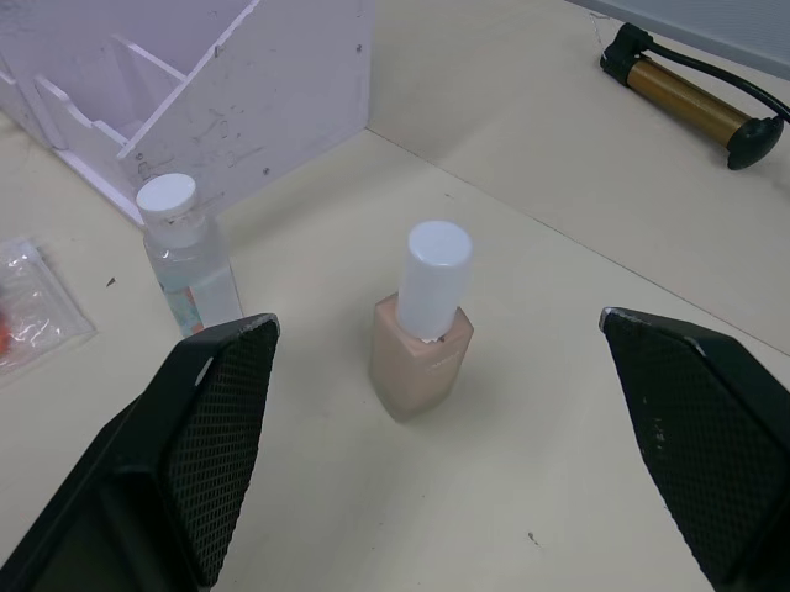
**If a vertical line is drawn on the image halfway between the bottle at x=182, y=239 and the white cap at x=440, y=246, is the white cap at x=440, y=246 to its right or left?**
Right

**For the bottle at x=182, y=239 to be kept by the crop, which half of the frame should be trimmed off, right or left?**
Right

